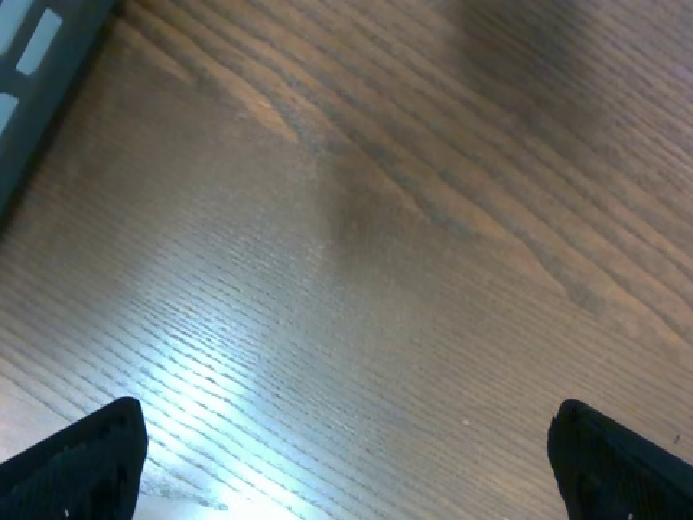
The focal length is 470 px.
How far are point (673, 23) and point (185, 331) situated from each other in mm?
300

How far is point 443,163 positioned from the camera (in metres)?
0.24

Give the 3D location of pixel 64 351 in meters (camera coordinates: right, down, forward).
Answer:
(-0.144, 0.047, 0.237)

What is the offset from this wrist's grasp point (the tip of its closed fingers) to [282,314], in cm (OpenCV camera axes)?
(-3.2, -0.6, 14.6)

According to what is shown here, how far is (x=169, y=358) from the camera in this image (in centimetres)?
24.0

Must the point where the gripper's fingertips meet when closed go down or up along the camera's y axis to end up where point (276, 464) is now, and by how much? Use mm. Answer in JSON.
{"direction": "down", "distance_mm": 73}

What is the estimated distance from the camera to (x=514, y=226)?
0.803ft

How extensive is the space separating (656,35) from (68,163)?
0.31 metres

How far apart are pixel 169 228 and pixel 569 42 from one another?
22.7 cm

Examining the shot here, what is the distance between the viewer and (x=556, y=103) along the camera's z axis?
24.3cm

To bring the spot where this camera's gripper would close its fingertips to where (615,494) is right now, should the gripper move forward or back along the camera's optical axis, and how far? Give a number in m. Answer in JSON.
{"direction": "back", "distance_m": 0.021}

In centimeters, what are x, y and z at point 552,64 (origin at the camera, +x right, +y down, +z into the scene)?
(10.6, -10.1, 24.2)

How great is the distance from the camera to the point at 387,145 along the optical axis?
240 mm

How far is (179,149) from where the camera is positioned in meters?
0.23

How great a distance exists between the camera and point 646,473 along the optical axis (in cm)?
6.6

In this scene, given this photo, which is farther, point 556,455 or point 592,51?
point 592,51

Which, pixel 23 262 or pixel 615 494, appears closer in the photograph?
pixel 615 494

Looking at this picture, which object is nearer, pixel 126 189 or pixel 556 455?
pixel 556 455

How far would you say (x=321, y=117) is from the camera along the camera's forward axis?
23.7cm

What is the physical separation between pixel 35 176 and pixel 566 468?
0.844 ft

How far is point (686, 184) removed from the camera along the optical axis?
24.8cm

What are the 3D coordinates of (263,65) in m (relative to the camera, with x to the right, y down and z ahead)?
(-0.042, -0.098, 0.235)

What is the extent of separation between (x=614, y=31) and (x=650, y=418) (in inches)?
8.17

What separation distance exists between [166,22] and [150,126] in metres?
0.05

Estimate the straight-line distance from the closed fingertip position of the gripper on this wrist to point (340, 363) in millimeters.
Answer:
150
